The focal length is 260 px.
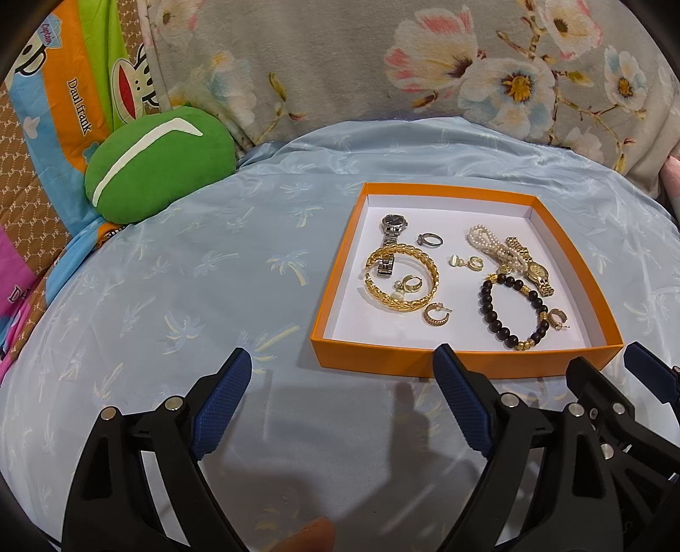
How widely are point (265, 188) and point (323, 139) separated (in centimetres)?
16.0

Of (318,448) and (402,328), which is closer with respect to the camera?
(318,448)

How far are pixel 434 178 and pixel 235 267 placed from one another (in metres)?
0.309

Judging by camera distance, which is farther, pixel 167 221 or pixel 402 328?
pixel 167 221

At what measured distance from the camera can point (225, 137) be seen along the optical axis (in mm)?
478

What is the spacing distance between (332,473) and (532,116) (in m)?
0.628

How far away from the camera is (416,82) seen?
37.3cm

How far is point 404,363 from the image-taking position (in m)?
0.130

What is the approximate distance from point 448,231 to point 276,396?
0.712ft

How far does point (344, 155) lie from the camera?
0.426 meters

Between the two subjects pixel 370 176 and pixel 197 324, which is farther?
pixel 370 176

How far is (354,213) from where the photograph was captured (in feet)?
0.763

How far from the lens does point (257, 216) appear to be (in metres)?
0.326

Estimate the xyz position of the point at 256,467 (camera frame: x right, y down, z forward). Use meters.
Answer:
(-0.044, 0.100, 0.104)

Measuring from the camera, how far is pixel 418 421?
117 mm

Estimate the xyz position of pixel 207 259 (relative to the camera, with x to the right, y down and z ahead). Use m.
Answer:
(-0.146, -0.019, 0.261)

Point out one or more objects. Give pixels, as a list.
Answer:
- orange box (466, 358)

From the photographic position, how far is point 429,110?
16.32 inches
